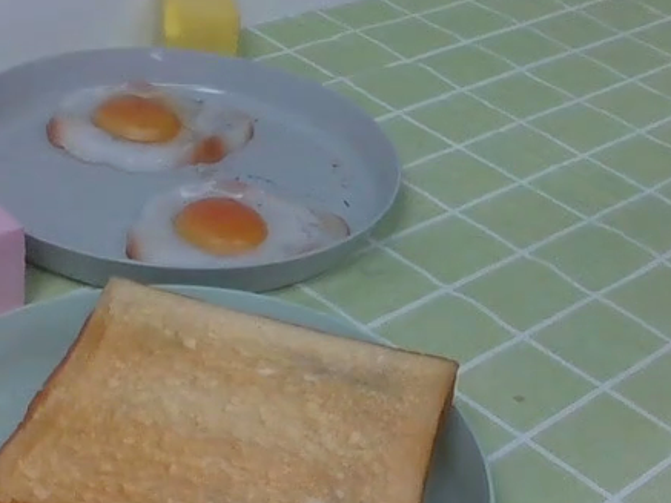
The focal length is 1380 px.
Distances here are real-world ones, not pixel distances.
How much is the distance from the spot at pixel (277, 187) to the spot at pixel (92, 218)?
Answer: About 8.3 centimetres
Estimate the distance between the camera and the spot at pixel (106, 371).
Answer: About 40.0 centimetres
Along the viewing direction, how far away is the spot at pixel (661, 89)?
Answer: About 74.6 centimetres
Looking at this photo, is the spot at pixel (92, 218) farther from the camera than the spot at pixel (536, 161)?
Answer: No
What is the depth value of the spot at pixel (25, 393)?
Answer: About 45.6 centimetres
